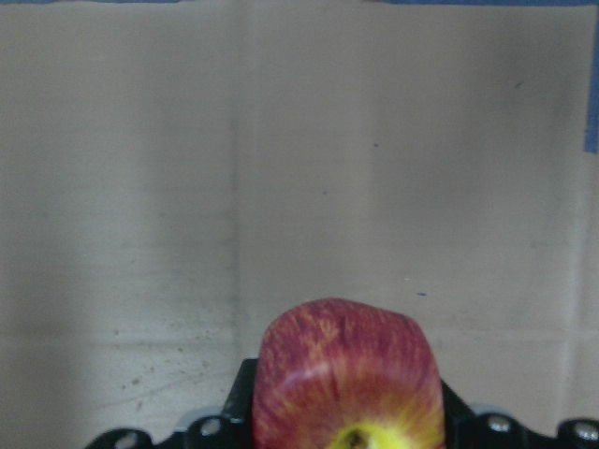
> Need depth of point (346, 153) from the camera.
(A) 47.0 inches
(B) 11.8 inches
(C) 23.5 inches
B
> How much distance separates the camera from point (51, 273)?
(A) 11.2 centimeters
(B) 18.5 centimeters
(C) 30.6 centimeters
C
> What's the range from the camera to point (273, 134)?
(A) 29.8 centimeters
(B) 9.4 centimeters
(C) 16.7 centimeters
A
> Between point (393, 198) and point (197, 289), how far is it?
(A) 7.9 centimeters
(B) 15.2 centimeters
B
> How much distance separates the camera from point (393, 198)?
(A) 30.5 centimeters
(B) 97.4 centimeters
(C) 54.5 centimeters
A
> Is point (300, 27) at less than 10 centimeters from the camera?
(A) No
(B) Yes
A
